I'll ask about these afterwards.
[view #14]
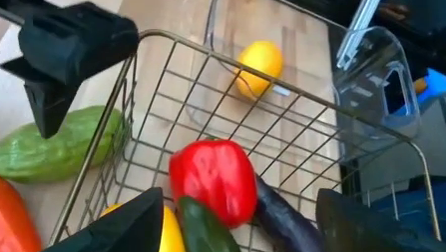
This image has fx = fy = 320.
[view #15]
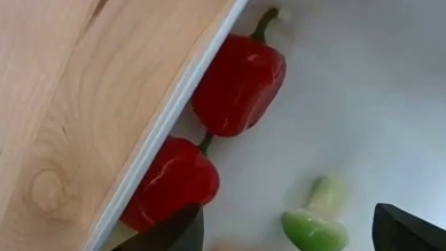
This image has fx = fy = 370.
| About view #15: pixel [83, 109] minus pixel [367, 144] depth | -0.037 m |
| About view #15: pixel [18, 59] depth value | 0.131 m |
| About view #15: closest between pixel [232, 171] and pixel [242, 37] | Pixel [242, 37] |
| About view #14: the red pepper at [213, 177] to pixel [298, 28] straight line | 0.360 m |
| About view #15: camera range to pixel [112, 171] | 0.145 m |
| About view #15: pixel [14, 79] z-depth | 0.131 m |
